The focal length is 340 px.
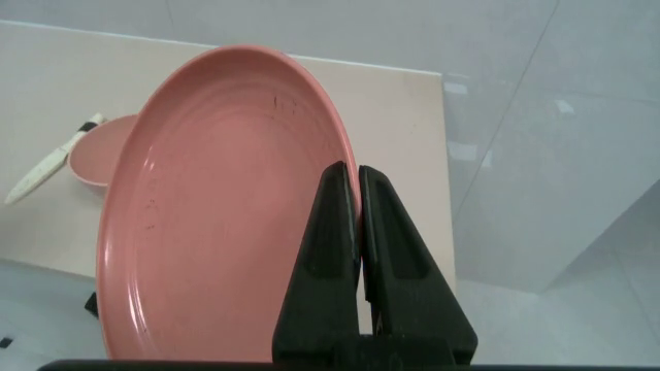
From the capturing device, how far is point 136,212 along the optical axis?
187 mm

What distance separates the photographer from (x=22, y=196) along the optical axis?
1.515 feet

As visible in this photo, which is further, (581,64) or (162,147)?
(581,64)

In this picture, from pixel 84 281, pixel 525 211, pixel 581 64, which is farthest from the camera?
pixel 525 211

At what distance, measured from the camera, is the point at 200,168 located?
0.575 ft

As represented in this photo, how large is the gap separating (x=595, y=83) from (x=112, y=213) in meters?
0.829

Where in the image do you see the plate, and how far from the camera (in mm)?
(216,206), 169 mm

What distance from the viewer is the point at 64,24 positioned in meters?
0.838

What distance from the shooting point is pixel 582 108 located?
0.703 meters

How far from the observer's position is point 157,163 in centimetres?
18.5

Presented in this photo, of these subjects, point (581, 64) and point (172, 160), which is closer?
point (172, 160)

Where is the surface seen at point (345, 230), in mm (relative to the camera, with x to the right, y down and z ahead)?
(5, 13, 92)

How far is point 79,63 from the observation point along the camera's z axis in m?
0.756

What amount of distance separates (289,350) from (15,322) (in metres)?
0.865

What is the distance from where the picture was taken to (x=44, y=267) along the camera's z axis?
0.389 m

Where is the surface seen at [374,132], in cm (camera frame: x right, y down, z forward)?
(8.7, -9.2, 63.7)

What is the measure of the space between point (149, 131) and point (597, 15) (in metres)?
0.739

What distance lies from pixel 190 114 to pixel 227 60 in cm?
3.9
